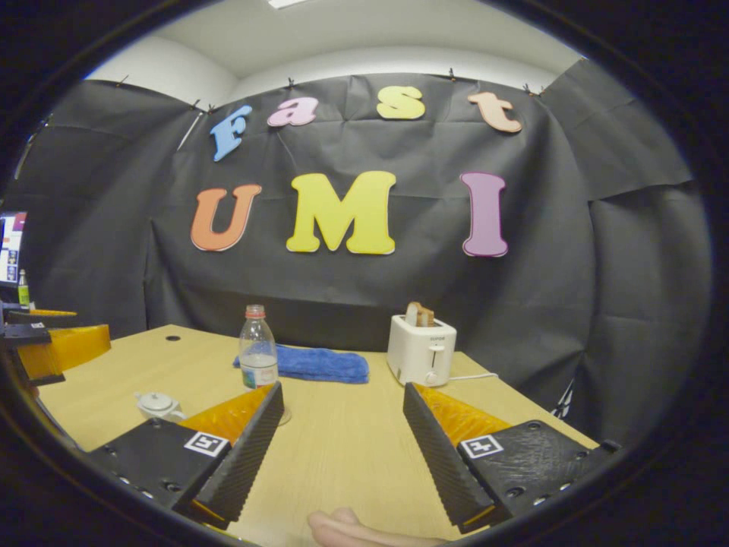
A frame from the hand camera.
At what distance from the camera does the bottle seen at (257,348) appear?
A: 0.331 m
B: 0.169 m
C: 0.649 m
A: 0.331 m
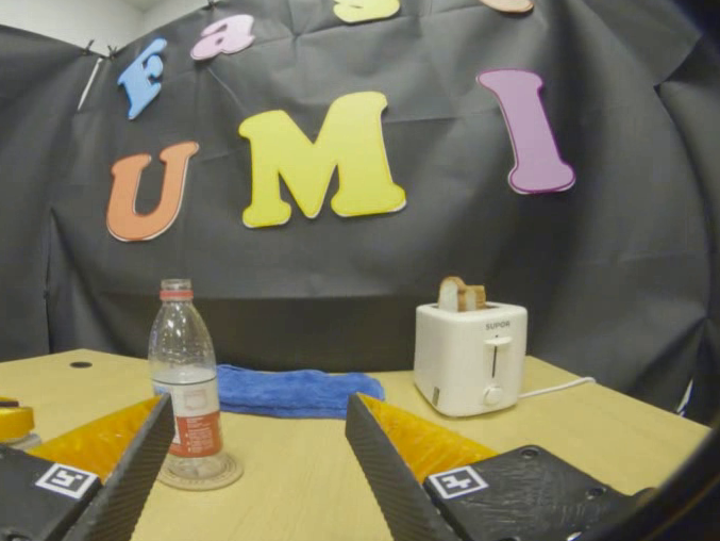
At what distance from the camera does pixel (169,78) appear?
A: 0.532 m
B: 0.889 m
B: 0.889 m
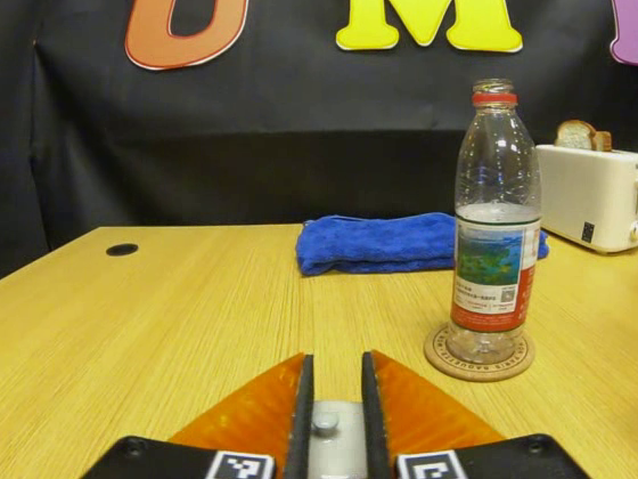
At what distance from the camera does the wooden table seen at (96,339) appear?
A: 0.543 m
B: 1.056 m
C: 0.279 m
C: 0.279 m
